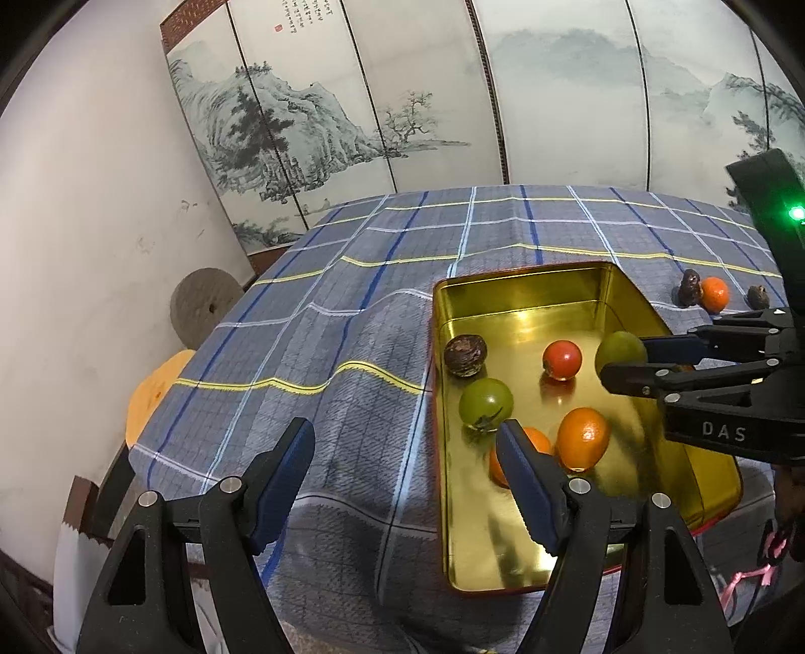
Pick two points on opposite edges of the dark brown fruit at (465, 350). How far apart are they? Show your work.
True span ≈ 3.4 cm
Opposite edges: (465, 334), (465, 377)
Span in the image = 377 - 334 = 43 px
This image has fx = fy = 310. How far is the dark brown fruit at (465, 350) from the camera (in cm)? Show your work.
Distance = focal length × true span / span in the image = 310 × 3.4 / 43 = 24.5 cm
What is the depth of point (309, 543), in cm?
13.9
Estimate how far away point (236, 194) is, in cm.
133.9
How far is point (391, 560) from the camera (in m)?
0.152
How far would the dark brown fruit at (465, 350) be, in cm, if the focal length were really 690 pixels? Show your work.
Distance = focal length × true span / span in the image = 690 × 3.4 / 43 = 54.6 cm
